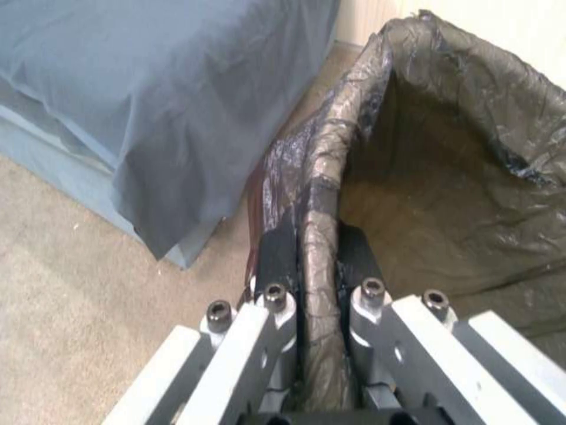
- the point at (351, 55) camera distance (cm): 90
- the point at (228, 276) camera distance (cm): 54
- the point at (68, 46) camera distance (cm): 33
- the point at (280, 238) camera distance (cm): 12
- the point at (188, 360) camera distance (cm): 8
- the point at (469, 330) camera distance (cm): 8
- the point at (50, 267) distance from lens (cm): 53
